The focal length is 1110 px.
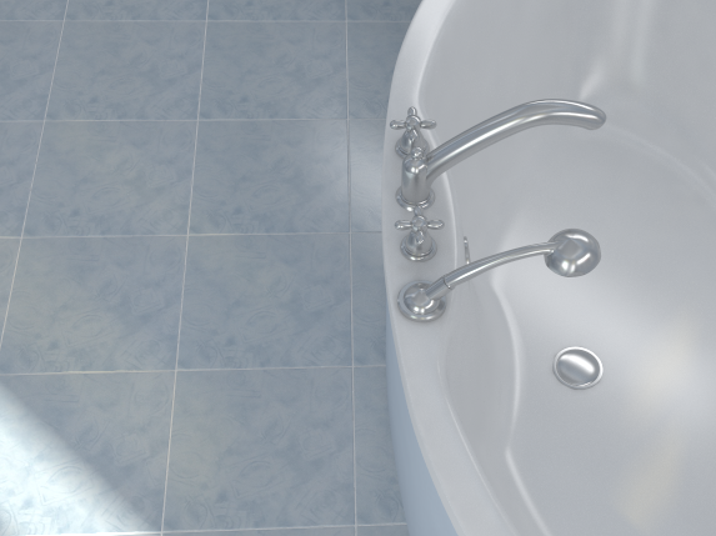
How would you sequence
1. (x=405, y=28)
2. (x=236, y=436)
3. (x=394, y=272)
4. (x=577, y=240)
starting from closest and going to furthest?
(x=577, y=240) < (x=394, y=272) < (x=236, y=436) < (x=405, y=28)

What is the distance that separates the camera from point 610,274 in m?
2.22

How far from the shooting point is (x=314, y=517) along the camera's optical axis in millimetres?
1923

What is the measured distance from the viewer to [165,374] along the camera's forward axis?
2.11m

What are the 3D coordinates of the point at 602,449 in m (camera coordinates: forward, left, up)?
(1.97, -0.44, -0.33)

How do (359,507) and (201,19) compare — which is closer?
(359,507)

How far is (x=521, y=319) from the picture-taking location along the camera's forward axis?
2154 millimetres

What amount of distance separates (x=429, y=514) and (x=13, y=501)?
0.77 metres

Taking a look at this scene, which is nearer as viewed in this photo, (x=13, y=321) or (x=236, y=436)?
(x=236, y=436)

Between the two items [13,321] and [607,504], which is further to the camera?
[13,321]

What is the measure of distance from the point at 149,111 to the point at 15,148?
29 cm

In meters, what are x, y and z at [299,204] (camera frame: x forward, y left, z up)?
(2.38, 0.12, 0.13)

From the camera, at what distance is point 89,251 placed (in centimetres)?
230

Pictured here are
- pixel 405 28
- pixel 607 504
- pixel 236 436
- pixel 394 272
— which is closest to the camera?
pixel 394 272

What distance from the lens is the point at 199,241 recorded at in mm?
2313

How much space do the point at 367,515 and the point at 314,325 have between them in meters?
0.42

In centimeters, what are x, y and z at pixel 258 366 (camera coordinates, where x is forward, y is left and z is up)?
(212, 19, -19)

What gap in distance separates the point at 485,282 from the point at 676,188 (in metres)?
0.50

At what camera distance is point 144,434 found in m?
2.03

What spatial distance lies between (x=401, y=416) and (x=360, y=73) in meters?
1.10

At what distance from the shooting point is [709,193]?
7.70 feet

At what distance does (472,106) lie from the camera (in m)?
2.22

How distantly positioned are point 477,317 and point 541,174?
555mm
